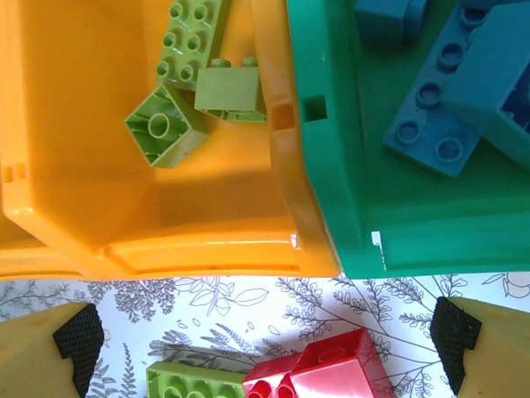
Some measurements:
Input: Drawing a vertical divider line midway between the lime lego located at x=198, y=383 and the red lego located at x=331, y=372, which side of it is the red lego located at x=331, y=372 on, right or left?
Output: right
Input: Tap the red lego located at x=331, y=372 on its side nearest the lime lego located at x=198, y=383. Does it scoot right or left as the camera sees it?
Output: right
